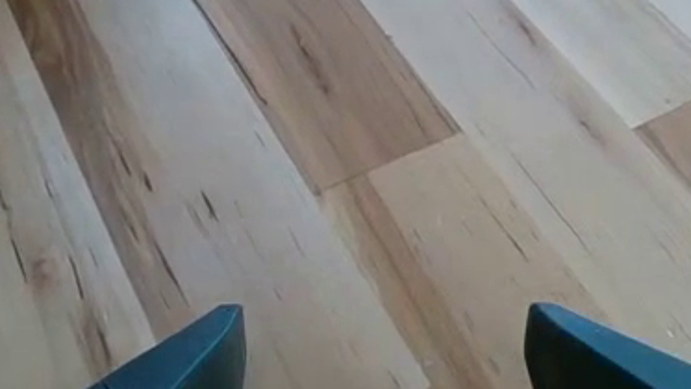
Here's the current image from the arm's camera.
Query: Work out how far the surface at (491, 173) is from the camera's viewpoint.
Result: 5.9in
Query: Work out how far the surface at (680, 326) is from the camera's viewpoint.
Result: 5.3in
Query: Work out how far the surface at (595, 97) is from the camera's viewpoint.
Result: 6.6in
